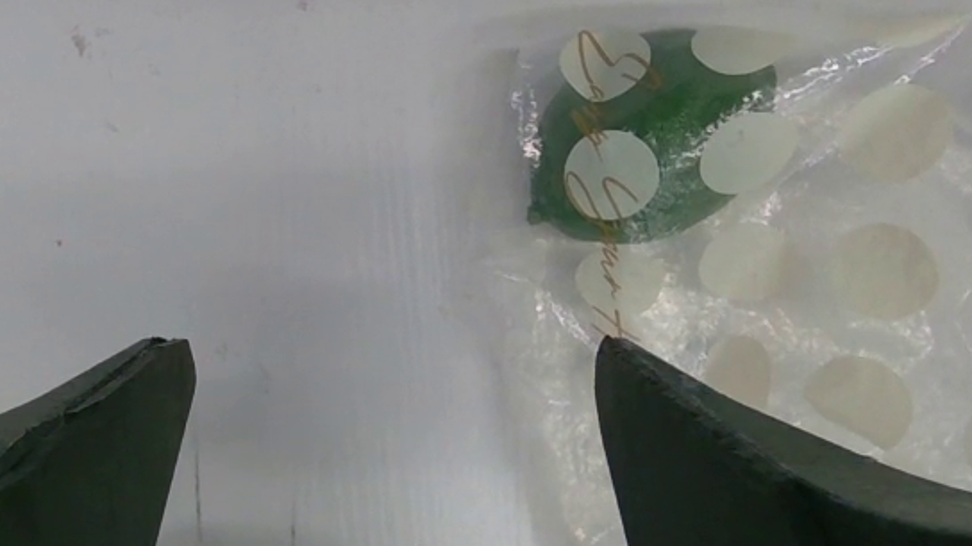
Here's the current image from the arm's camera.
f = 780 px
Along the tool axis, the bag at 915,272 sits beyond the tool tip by 86 mm.
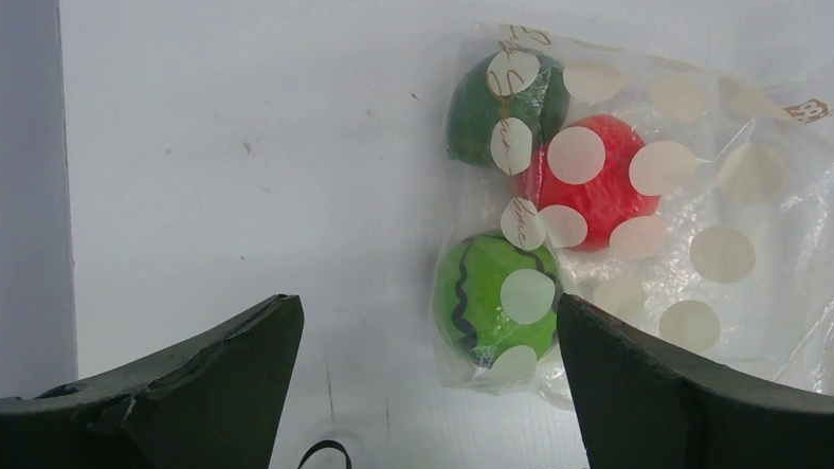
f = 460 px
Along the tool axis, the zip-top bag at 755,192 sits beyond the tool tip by 89 mm.
